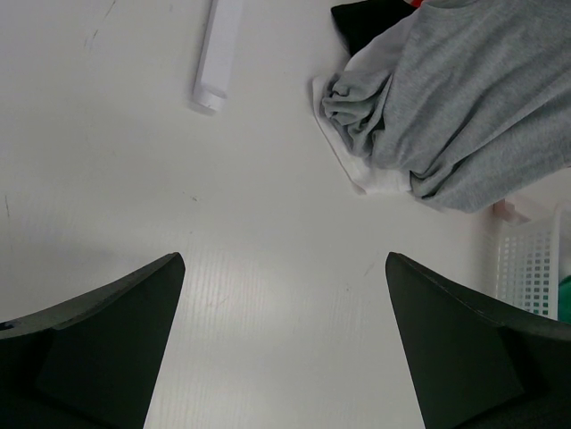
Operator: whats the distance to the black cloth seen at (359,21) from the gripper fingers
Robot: Roughly 42.8 centimeters.
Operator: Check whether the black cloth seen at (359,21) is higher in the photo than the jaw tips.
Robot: Yes.
